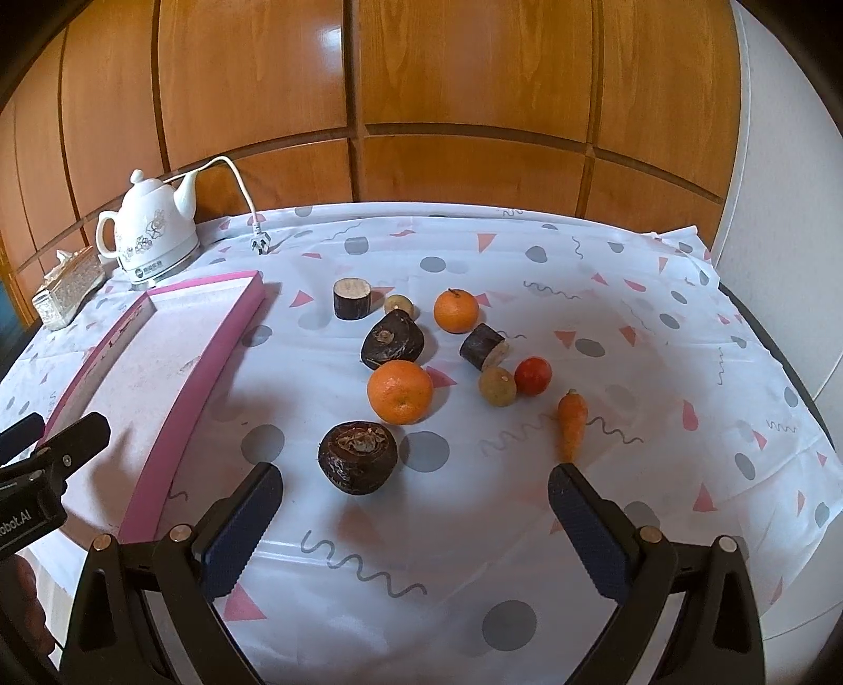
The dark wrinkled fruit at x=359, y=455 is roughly 1.7 in across.
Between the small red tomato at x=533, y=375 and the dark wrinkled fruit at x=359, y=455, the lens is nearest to the dark wrinkled fruit.
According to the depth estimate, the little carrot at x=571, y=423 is 7.7 in from the camera.
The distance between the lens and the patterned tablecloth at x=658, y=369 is 9.8 in.
